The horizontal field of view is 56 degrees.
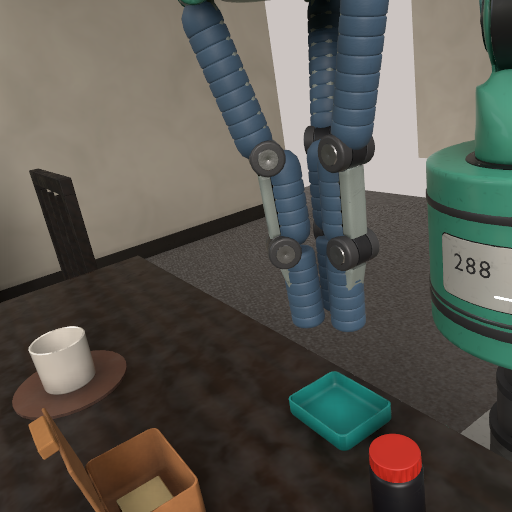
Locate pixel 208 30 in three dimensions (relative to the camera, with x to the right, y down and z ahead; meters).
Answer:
(-0.018, -0.084, 0.181)

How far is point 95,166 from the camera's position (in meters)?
3.48

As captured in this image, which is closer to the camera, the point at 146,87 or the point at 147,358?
the point at 147,358

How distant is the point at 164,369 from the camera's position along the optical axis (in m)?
0.82

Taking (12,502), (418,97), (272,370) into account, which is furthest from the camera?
(418,97)

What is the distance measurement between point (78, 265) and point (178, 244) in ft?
7.49

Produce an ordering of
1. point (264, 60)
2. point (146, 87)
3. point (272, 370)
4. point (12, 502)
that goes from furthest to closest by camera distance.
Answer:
point (264, 60)
point (146, 87)
point (272, 370)
point (12, 502)

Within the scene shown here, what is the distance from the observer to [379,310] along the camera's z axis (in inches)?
95.79

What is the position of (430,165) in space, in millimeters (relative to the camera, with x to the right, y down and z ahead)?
(250, -130, 691)

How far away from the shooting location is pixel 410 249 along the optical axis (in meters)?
3.12

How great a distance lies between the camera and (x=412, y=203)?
4046 millimetres

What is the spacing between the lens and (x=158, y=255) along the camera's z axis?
3.85 m

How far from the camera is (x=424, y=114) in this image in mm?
5456

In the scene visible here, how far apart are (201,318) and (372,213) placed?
10.514 feet

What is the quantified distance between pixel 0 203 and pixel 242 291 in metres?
1.72

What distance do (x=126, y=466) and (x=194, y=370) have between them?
0.24 metres

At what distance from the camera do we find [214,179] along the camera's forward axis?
4047mm

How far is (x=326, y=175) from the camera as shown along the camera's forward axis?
0.632 feet

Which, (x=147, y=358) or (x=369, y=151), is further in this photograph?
(x=147, y=358)

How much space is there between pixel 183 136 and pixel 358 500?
11.744 ft

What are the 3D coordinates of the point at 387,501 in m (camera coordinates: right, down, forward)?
(0.125, 0.234, 0.460)

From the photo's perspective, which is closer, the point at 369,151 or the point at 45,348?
the point at 369,151

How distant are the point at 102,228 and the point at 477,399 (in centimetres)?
279.5
